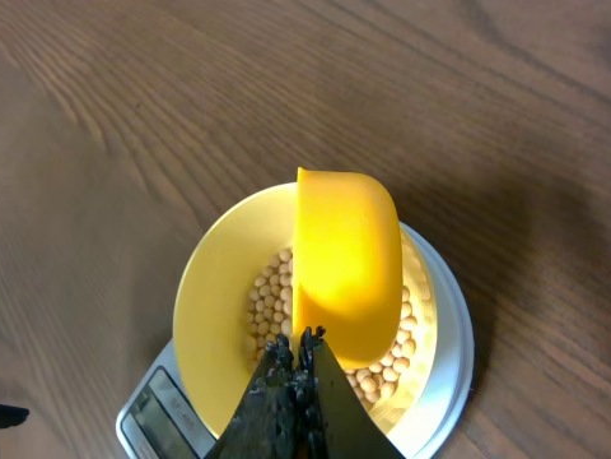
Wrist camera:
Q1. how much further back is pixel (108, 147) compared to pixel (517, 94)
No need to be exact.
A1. 12 cm

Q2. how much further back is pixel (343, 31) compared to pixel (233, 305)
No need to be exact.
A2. 9 cm

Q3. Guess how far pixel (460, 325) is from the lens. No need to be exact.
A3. 20 cm

